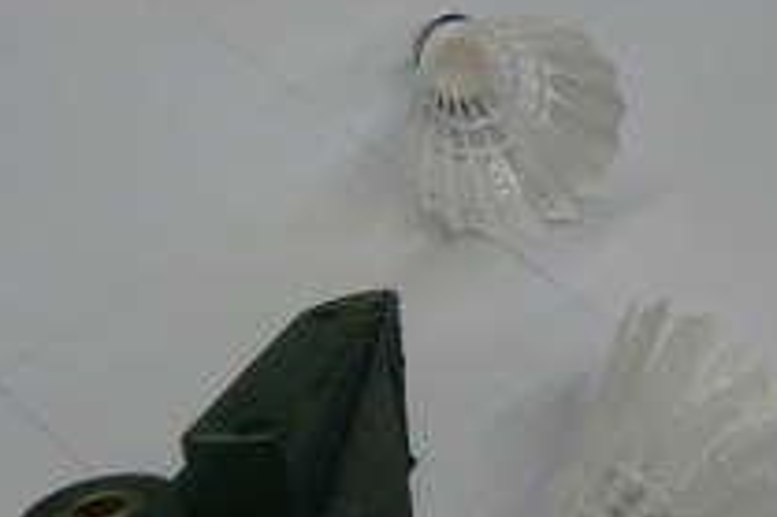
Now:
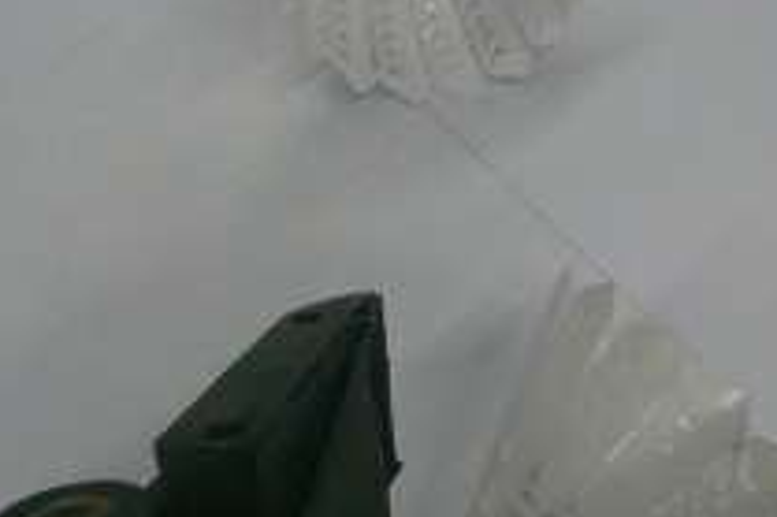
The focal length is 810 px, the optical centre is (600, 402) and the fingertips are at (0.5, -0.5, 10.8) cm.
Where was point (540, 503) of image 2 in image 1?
[628, 456]
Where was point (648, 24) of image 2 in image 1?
[660, 182]
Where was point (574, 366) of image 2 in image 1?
[642, 358]
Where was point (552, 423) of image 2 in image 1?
[629, 401]
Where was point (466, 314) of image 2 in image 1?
[545, 378]
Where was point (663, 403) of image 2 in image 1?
[710, 363]
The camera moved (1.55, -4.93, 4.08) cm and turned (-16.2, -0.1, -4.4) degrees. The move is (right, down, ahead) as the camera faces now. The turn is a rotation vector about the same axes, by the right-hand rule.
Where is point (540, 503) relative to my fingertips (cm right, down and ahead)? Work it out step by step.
Same point in image 1: (628, 456)
Lens distortion: small
With the camera's turn undone = (628, 456) rotated by (16.2, 0.1, 4.4) degrees = (635, 226)
Shift in y = 226 - 503 = -277 px
Pixels from centre = 226 - 402 = -176 px
Depth = (focal length · move down - pixels from centre · move ahead) / shift = (810 · (-4.93) - (-176) · 4.08) / (-277) = (-3993.3 - (-718.08)) / (-277) = -3275.22 / (-277) = 11.8 cm
Right of the camera = (x - centre x) · depth / focal length = (540 - 600) · 11.8 / 810 = -0.9 cm
Down from the camera = (y - centre y) · depth / focal length = (503 - 402) · 11.8 / 810 = 1.5 cm
Offset = (right, down, depth) - fingertips = (-0.9, 1.5, 11.8) - (0.5, -0.5, 10.8) = (-1.4, 2.0, 1.0) cm
If I closed now, would that point be between the fingertips? no
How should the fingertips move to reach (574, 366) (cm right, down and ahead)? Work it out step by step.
Same point in image 1: (642, 358)
Lens distortion: small
With the camera's turn undone = (642, 358) rotated by (16.2, 0.1, 4.4) degrees = (659, 122)
Shift in y = 122 - 366 = -244 px
Pixels from centre = 122 - 402 = -280 px
Depth = (focal length · move down - pixels from centre · move ahead) / shift = (810 · (-4.93) - (-280) · 4.08) / (-244) = (-3993.3 - (-1142.4)) / (-244) = -2850.9 / (-244) = 11.7 cm
Right of the camera = (x - centre x) · depth / focal length = (574 - 600) · 11.7 / 810 = -0.4 cm
Down from the camera = (y - centre y) · depth / focal length = (366 - 402) · 11.7 / 810 = -0.5 cm
Offset = (right, down, depth) - fingertips = (-0.4, -0.5, 11.7) - (0.5, -0.5, 10.8) = (-0.9, 0.0, 0.9) cm
If I closed now, would that point be between the fingertips? maybe
